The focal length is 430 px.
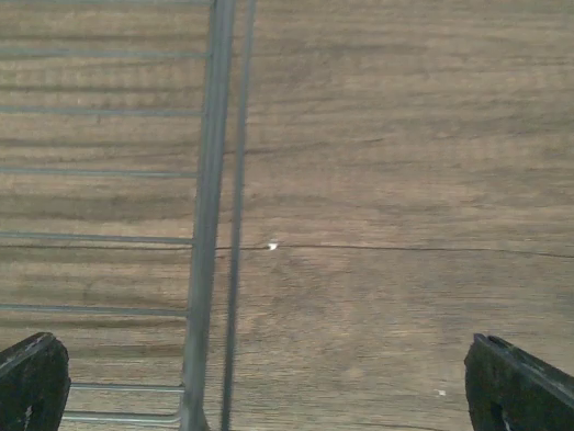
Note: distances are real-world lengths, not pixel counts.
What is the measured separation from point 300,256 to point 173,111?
0.099m

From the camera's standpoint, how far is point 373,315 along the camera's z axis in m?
0.210

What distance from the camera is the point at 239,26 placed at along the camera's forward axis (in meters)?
0.235

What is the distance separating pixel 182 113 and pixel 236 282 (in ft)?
0.301

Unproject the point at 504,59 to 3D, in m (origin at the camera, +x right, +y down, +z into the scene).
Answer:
(0.124, -0.089, 0.249)

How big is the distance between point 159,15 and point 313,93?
9.6cm

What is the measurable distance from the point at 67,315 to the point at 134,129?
96 mm

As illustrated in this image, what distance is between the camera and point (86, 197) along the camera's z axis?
0.674ft

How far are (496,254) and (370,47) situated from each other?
130 millimetres

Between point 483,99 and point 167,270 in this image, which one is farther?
point 483,99

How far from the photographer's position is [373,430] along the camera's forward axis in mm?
199

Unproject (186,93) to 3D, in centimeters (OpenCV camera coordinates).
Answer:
(-5.4, -6.5, 22.3)

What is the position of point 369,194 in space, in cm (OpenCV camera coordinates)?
(4.2, -1.1, 22.3)

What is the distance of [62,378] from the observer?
91mm

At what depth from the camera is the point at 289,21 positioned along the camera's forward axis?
0.783 ft

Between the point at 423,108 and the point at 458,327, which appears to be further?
the point at 423,108

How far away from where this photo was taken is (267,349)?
0.660ft

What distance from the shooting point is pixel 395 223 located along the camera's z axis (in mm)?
221

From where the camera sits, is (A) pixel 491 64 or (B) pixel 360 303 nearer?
(B) pixel 360 303

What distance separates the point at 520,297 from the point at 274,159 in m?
0.141

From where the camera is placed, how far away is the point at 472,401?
0.096 m
